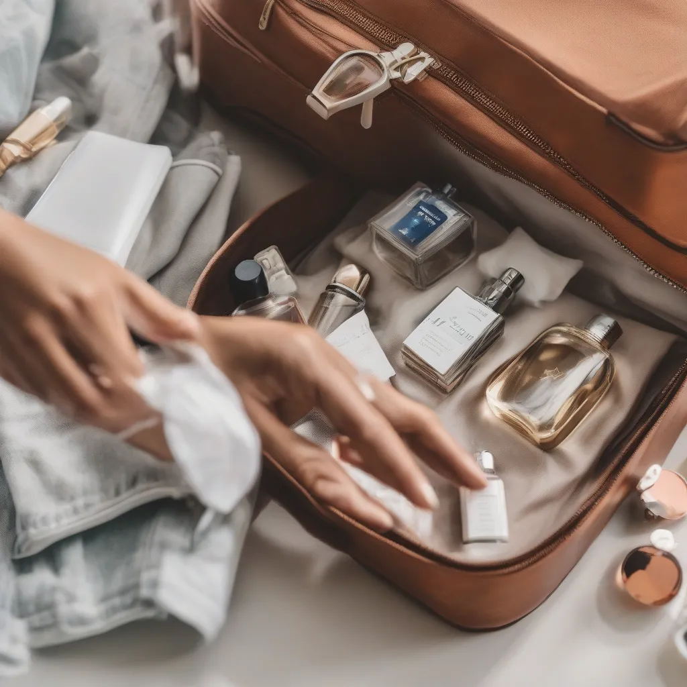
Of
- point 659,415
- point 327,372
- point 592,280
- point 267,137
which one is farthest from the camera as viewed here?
point 267,137

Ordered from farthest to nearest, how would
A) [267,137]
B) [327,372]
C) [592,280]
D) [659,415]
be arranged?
[267,137]
[592,280]
[659,415]
[327,372]

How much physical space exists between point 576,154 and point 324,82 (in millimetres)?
198

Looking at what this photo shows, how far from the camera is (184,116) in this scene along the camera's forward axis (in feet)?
2.53

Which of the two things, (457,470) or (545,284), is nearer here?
(457,470)

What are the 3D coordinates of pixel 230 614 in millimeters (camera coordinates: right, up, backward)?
(-86, -205, -551)

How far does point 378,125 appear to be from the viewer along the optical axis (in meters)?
0.62

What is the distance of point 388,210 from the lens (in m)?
0.63

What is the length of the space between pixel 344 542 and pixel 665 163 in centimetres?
35

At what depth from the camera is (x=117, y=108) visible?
0.73 metres

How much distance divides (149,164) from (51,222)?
4.0 inches

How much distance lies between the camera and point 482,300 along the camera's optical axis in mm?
605

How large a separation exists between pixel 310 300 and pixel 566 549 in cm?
30

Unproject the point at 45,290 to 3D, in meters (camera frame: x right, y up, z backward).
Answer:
(-0.16, 0.03, -0.39)

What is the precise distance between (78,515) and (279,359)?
206 millimetres

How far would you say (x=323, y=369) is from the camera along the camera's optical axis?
1.48ft

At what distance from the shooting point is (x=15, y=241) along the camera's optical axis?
0.40 meters

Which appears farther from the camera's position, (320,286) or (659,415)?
(320,286)

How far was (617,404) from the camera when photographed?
23.0 inches

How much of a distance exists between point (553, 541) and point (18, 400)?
1.33ft

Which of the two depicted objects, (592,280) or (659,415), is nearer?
(659,415)

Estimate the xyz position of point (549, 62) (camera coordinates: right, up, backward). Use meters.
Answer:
(0.15, 0.20, -0.51)

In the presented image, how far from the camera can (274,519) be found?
0.59 metres
